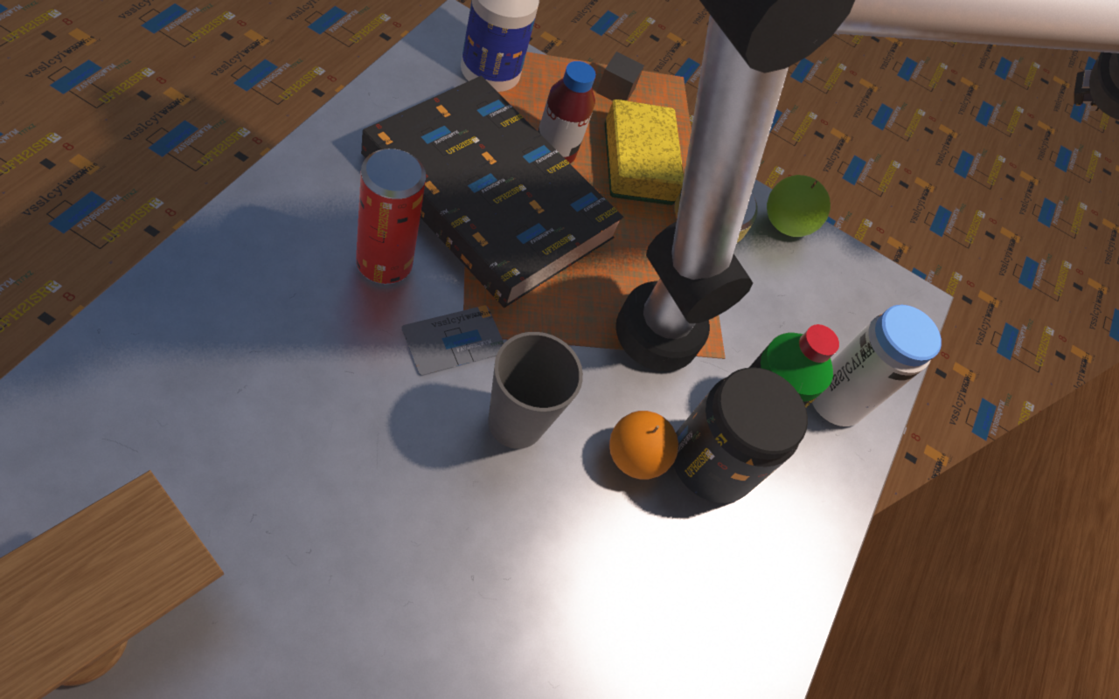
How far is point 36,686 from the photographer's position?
0.51 meters

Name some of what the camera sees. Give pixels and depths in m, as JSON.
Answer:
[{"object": "sponge", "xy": [643, 153], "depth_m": 0.927}]

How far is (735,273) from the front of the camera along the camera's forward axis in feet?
2.38

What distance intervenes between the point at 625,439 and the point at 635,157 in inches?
13.17

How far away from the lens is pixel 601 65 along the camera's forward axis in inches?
40.86

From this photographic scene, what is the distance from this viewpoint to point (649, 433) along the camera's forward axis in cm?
73.8

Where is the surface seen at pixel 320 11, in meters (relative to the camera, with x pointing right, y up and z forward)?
(-0.505, 0.714, 1.834)

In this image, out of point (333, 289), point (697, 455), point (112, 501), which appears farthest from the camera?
point (333, 289)

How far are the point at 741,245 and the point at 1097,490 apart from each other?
42.3 centimetres

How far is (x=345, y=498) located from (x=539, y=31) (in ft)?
4.98

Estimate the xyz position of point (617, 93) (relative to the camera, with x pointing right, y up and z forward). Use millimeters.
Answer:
(67, 295, 1000)

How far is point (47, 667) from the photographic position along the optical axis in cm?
52.0

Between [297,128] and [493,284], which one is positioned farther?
[297,128]

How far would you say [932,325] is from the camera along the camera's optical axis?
76.3 centimetres

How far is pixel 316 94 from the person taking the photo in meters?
1.72

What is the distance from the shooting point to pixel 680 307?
2.457ft

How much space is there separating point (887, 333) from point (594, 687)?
15.09 inches

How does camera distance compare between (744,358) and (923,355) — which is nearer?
(923,355)
